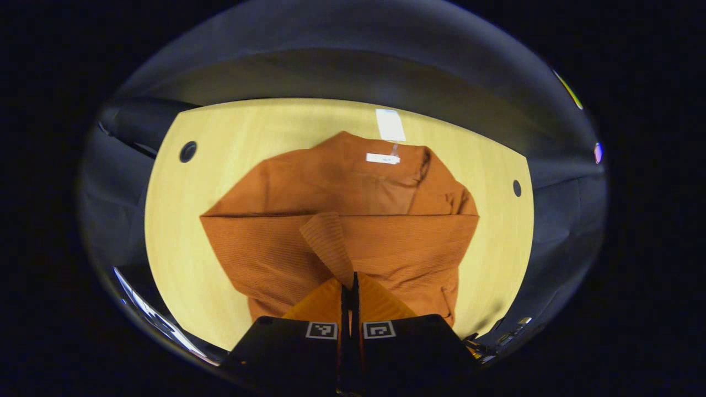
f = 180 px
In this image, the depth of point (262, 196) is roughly 25.5 cm.
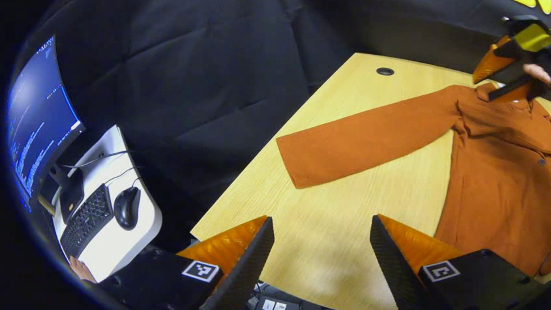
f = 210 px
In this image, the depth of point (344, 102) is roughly 43.2 cm.
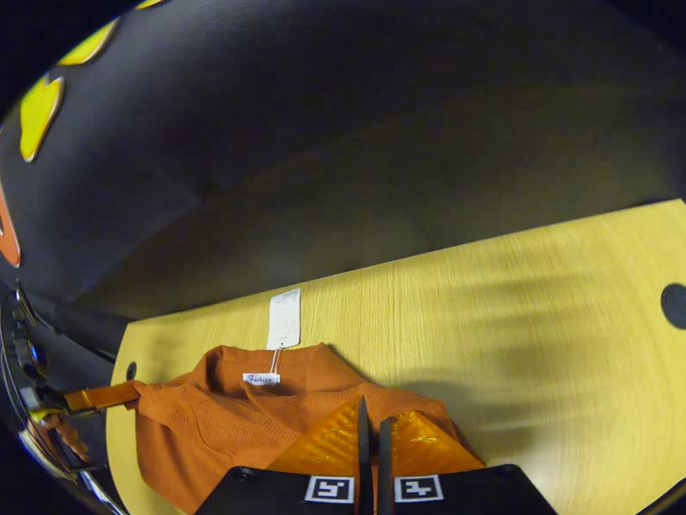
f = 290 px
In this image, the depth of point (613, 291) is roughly 17.8 cm.
